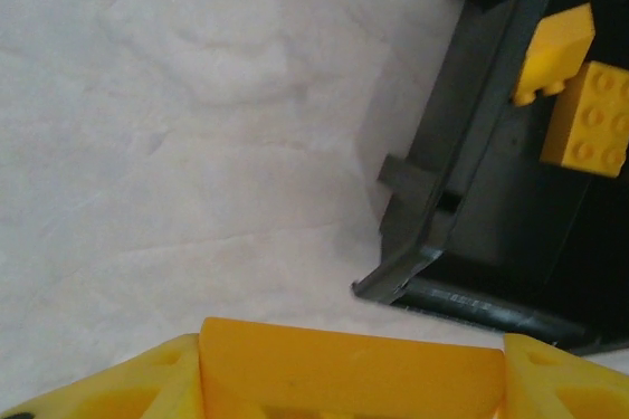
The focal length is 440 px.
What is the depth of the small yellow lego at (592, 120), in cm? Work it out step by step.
Actual size ≈ 4.8 cm
Opposite edges: (578, 169), (610, 65)
Size in pixels = √((610 − 578)² + (169 − 65)²) = 109 px
Distance = focal length × actual size ÷ size in pixels = 440 × 4.8 ÷ 109 = 19.4 cm
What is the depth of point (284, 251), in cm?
21.2
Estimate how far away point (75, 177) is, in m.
0.189
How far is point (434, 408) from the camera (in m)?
0.078
